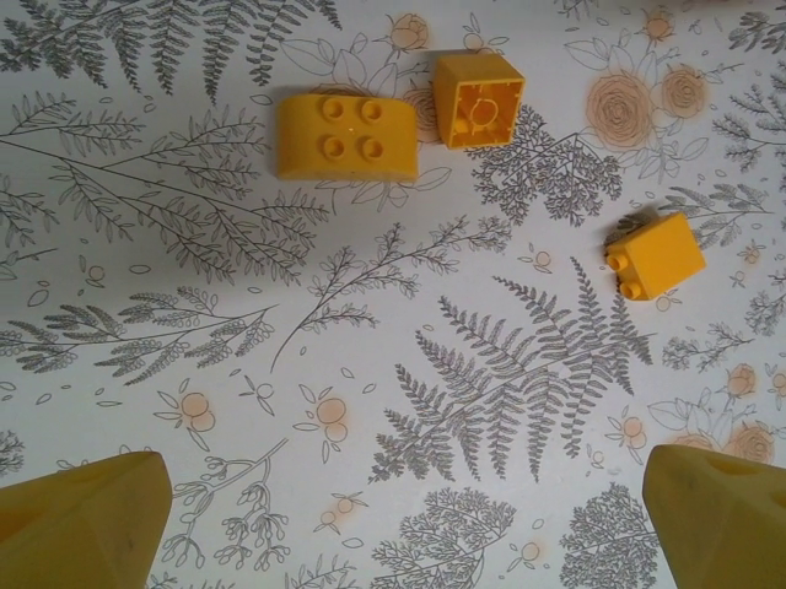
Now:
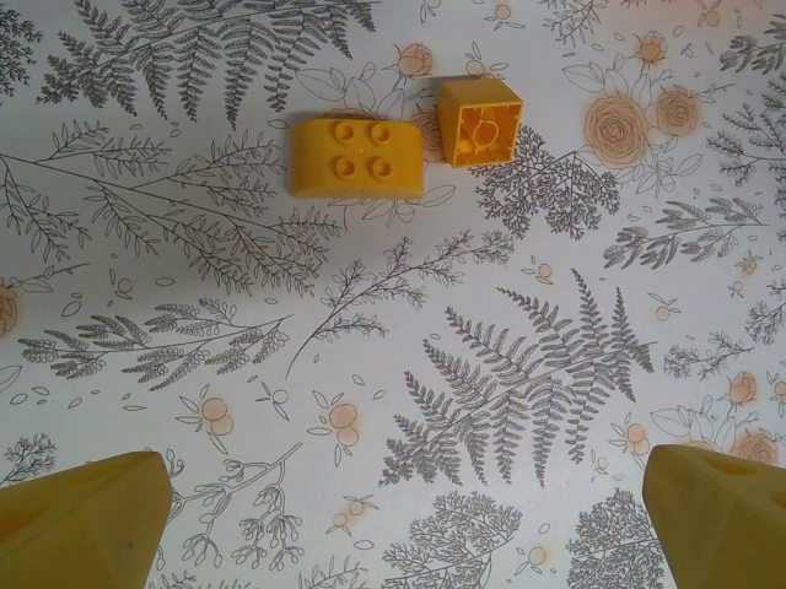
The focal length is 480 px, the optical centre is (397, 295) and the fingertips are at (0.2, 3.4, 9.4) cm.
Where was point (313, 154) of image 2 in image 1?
[300, 132]
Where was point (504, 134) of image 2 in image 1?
[503, 113]
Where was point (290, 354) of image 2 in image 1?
[275, 346]
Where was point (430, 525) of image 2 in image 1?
[421, 522]
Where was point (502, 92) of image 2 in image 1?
[503, 68]
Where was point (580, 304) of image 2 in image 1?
[579, 294]
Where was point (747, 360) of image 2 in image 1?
[746, 351]
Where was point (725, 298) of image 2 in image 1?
[726, 288]
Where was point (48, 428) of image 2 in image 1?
[15, 426]
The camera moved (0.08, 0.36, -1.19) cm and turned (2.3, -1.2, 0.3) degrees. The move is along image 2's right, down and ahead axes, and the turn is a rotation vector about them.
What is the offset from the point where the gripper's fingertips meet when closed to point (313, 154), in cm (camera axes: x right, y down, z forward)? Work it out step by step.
Match in image 1: (300, 132)
Lens distortion: small
With the camera's turn undone = (300, 132) rotated by (-2.3, 1.2, -0.3) degrees = (311, 154)
Parallax in x = 311 - 313 = -2 px, too small to triangulate
Depth by eye ≈ 21.3 cm
Right of the camera = (x - centre x) × depth / focal length = (313 - 397) × 21.3 / 480 = -3.7 cm
Down from the camera = (y - centre y) × depth / focal length = (154 - 295) × 21.3 / 480 = -6.3 cm
From the fingertips = (right, down, depth) - fingertips = (-3.7, -6.3, 21.3) - (0.2, 3.4, 9.4) = (-3.9, -9.7, 11.9) cm
Between the fingers? no
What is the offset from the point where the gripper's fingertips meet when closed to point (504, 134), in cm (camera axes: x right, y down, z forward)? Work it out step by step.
Match in image 1: (503, 113)
Lens distortion: small
With the camera's turn undone = (503, 113) rotated by (-2.3, 1.2, -0.3) degrees = (511, 133)
Parallax in x = 511 - 504 = 7 px, too small to triangulate
Depth by eye ≈ 23.2 cm
Right of the camera = (x - centre x) × depth / focal length = (504 - 397) × 23.2 / 480 = 5.2 cm
Down from the camera = (y - centre y) × depth / focal length = (134 - 295) × 23.2 / 480 = -7.8 cm
From the fingertips = (right, down, depth) - fingertips = (5.2, -7.8, 23.2) - (0.2, 3.4, 9.4) = (5.0, -11.2, 13.8) cm
Between the fingers? no
